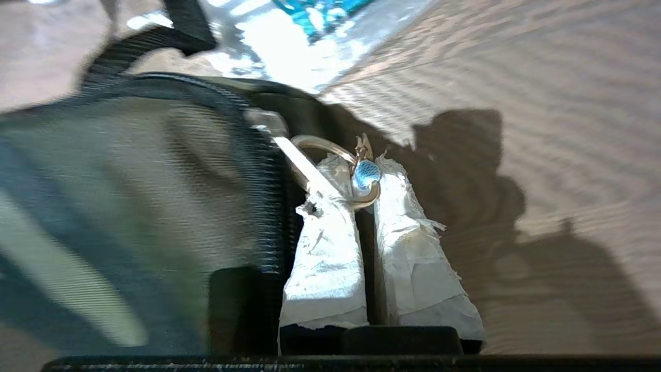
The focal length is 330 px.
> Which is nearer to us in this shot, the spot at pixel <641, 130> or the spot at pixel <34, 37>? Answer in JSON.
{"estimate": "spot at pixel <641, 130>"}
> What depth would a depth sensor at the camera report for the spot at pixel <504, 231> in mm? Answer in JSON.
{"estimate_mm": 269}
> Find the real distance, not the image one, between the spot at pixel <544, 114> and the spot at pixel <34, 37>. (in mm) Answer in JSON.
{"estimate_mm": 447}
